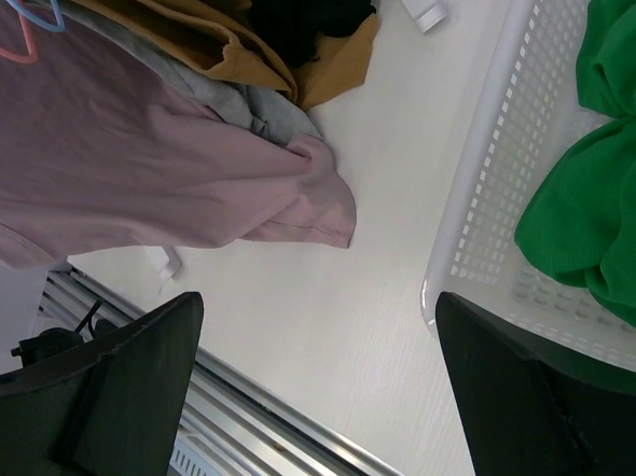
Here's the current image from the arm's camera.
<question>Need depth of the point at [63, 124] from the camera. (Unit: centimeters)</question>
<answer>Approx. 37.0 centimeters.</answer>
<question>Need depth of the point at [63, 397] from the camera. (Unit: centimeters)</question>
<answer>Approx. 6.9 centimeters.</answer>
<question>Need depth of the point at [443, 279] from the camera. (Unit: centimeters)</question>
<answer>Approx. 30.2 centimeters.</answer>
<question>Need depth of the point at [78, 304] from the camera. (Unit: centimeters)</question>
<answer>Approx. 74.9 centimeters.</answer>
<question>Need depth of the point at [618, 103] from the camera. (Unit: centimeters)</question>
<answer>Approx. 31.6 centimeters.</answer>
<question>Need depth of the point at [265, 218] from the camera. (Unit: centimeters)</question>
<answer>Approx. 46.1 centimeters.</answer>
